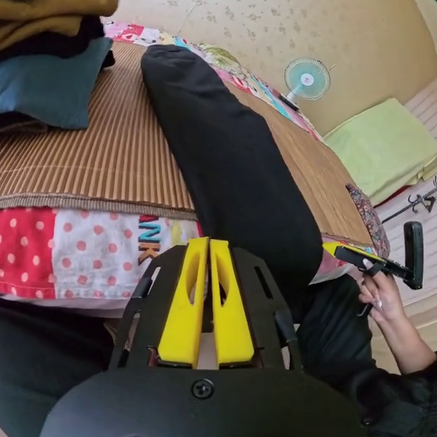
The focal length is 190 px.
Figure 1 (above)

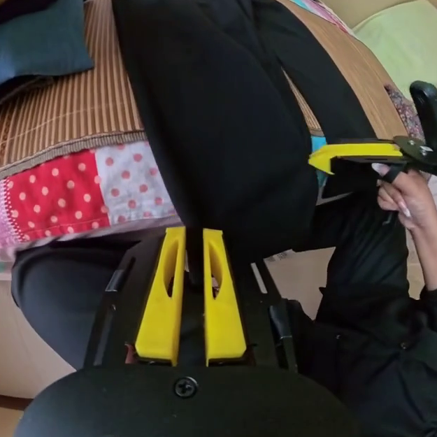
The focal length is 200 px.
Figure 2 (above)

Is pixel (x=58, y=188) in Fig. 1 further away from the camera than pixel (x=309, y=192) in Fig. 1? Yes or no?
no
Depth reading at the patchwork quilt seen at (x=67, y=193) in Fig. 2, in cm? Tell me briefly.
Its depth is about 18.7 cm.
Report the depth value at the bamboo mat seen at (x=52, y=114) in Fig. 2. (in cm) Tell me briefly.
Approximately 18.0 cm.
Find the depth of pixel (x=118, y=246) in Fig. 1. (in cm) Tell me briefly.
Roughly 18.6 cm.
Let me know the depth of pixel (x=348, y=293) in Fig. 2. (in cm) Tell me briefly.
Approximately 42.5 cm.
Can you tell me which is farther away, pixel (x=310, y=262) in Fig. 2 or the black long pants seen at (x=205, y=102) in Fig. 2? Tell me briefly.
Pixel (x=310, y=262) in Fig. 2 is farther.
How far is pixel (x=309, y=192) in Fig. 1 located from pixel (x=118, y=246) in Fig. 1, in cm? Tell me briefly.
58.0 cm or so.
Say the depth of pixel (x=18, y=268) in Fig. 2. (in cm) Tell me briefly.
I'd say 17.1 cm.
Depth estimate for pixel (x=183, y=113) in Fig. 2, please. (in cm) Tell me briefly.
22.7 cm.
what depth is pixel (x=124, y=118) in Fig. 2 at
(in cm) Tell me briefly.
21.1 cm or so.
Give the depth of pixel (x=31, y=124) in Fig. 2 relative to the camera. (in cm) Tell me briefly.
Maybe 17.3 cm.
